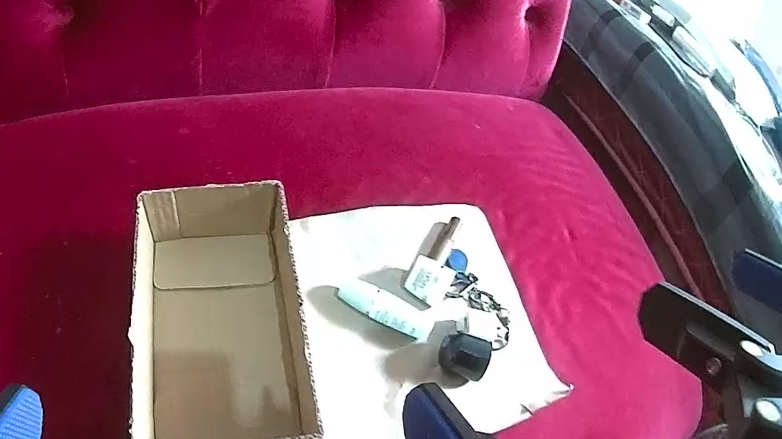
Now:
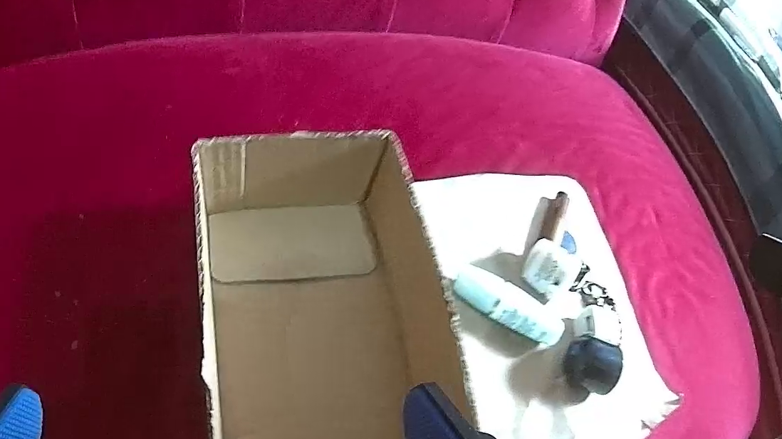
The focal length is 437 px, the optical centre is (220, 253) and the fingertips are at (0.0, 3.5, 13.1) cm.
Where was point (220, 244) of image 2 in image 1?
[162, 263]
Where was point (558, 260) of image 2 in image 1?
[430, 273]
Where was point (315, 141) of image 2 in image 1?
[224, 190]
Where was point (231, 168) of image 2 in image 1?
[167, 210]
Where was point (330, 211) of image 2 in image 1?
[244, 239]
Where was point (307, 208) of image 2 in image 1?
[227, 237]
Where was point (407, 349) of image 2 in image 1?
[290, 339]
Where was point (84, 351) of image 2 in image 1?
[65, 334]
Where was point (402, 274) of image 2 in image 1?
[286, 286]
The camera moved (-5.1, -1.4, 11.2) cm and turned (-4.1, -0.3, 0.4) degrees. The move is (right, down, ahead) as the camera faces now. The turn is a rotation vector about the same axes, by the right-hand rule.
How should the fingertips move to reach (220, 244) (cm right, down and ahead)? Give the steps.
In image 1: (162, 263)
Lens distortion: small
Without the rotation = (162, 263) rotated by (4.1, 0.3, -0.4) degrees = (164, 232)
Parallax in x = 164 - 220 = -56 px
Pixels from centre = 164 - 220 = -56 px
Depth = (focal length * move right - pixels from centre * move ahead) / parallax = (437 * (-5.1) - (-56) * 11.2) / (-56) = (-2228.7 - (-627.2)) / (-56) = -1601.5 / (-56) = 28.6 cm
Right of the camera = (x - centre x) * depth / focal length = (220 - 220) * 28.6 / 437 = 0.0 cm
Down from the camera = (y - centre y) * depth / focal length = (244 - 253) * 28.6 / 437 = -0.6 cm
Offset = (right, down, depth) - fingertips = (0.0, -0.6, 28.6) - (0.0, 3.5, 13.1) = (0.0, -4.1, 15.5) cm
If I closed now, would that point be between the fingertips? no
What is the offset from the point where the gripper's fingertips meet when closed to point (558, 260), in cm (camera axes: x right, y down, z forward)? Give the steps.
In image 1: (430, 273)
Lens distortion: too large to triangulate
Estimated depth ~ 23.7 cm
Right of the camera ~ 23.5 cm
Down from the camera ~ 0.5 cm
Offset = (right, down, depth) - fingertips = (23.5, 0.5, 23.7) - (0.0, 3.5, 13.1) = (23.5, -3.0, 10.6) cm
If I closed now, would that point be between the fingertips? no
